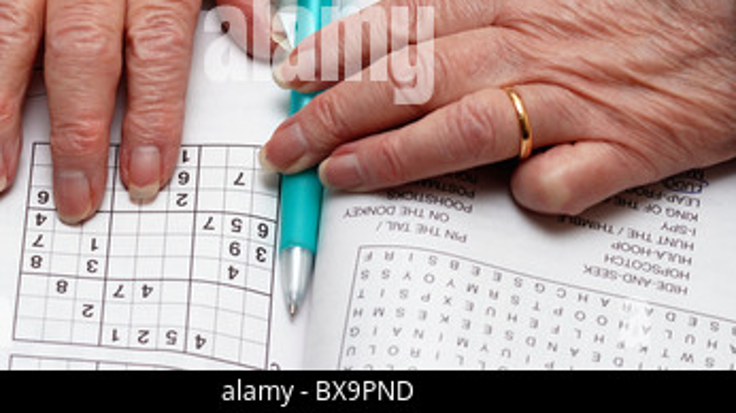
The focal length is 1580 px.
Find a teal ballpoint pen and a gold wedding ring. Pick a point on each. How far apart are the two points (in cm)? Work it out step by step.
Teal ballpoint pen: at (309, 22), depth: about 50.7 cm
Gold wedding ring: at (522, 124), depth: about 46.8 cm
Gap across the image: about 7.1 cm
Depth gap = 50.7 - 46.8 = 3.9 cm
Total distance = sqrt(gap across the image^2 + depth gap^2) = sqrt(7.1^2 + 3.9^2) = 8.1 cm
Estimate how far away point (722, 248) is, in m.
0.471
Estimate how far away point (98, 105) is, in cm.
47.9
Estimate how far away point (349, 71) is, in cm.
49.0
